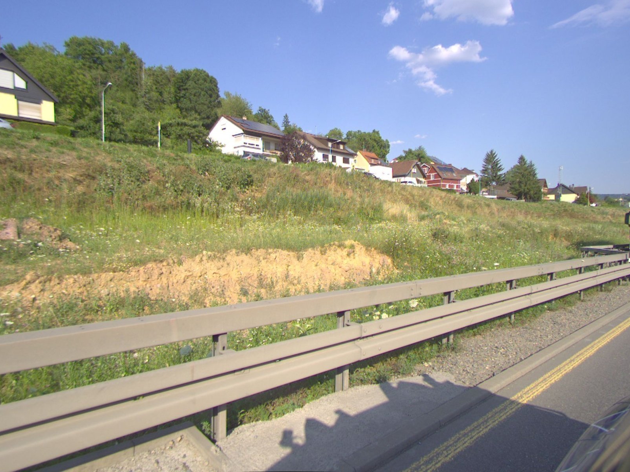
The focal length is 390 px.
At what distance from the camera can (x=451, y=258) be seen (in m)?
12.7

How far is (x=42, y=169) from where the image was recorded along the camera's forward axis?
19.0 meters

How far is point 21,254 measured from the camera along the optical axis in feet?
28.7

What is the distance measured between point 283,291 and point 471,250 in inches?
341

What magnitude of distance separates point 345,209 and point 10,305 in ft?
80.9

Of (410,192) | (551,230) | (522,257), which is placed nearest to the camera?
(522,257)

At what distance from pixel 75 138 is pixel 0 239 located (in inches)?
786

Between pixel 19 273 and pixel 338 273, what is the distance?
298 inches

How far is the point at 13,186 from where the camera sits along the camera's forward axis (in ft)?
53.3

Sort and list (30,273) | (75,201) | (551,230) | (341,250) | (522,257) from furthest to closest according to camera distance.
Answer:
(551,230) → (75,201) → (522,257) → (341,250) → (30,273)

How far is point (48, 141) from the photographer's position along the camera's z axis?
2283cm

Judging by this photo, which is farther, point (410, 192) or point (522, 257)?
point (410, 192)

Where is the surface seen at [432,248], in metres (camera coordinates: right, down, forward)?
(3.91, 0.40, 13.34)

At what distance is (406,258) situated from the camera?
1235cm

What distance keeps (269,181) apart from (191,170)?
230 inches

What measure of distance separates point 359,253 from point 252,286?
401 centimetres

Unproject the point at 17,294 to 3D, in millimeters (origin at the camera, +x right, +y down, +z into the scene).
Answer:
(-4036, 772, 5078)

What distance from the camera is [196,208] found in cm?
2081

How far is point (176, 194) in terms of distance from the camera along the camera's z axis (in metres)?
23.3

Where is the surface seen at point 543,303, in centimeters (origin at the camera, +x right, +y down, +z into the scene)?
(432, 122, 770)

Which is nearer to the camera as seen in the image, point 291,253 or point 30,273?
point 30,273

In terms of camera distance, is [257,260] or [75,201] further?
[75,201]

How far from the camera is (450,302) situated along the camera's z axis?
9.46 m
